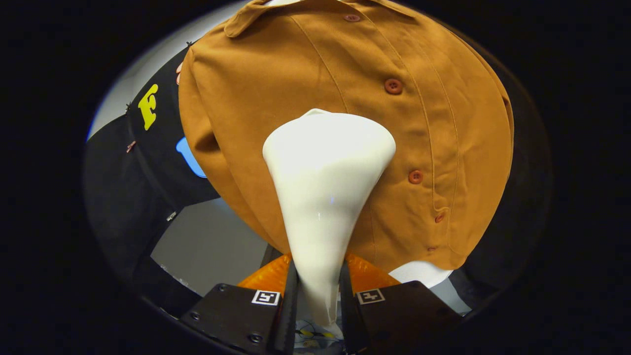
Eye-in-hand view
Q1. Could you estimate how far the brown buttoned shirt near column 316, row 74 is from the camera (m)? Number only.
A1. 0.10

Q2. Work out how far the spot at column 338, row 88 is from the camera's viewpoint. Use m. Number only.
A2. 0.11

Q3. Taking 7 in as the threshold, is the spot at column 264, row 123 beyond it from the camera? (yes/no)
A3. No.

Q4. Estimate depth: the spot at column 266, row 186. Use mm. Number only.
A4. 160

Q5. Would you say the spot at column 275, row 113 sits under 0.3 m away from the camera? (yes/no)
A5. Yes.

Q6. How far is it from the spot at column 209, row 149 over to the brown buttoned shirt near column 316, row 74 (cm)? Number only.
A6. 14

